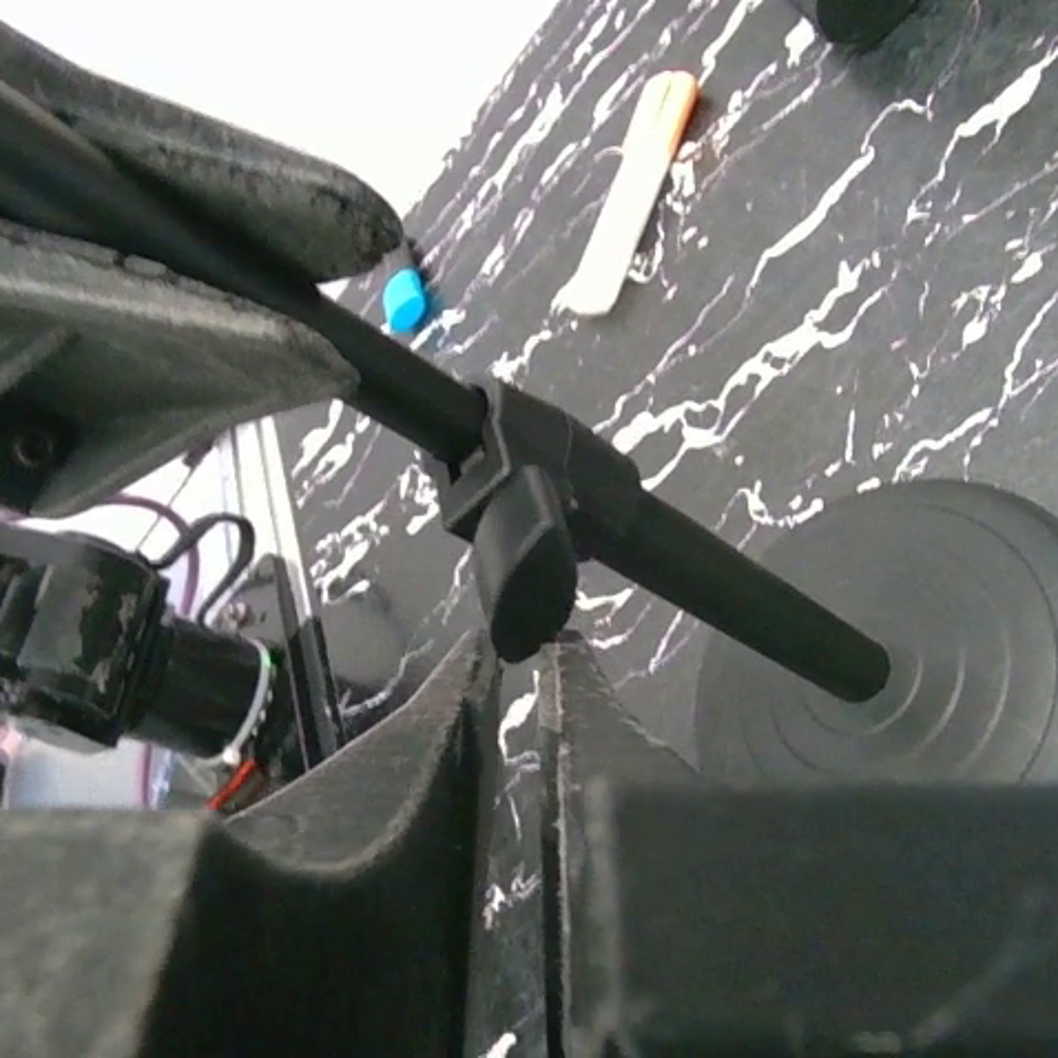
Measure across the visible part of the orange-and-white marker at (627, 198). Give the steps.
Real size: about 12.0 cm
Endpoints: (580, 314), (680, 72)
Size in pixels = sqrt((680 - 580)^2 + (314 - 72)^2) = 262 px
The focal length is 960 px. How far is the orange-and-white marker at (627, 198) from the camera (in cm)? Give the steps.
Distance = focal length * real size / size in pixels = 960 * 12.0 / 262 = 44.0 cm
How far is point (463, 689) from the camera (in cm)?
11.3
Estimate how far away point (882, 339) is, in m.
0.295
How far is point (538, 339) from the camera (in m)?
0.441
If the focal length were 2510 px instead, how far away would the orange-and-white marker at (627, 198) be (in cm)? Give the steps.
Distance = focal length * real size / size in pixels = 2510 * 12.0 / 262 = 115.0 cm
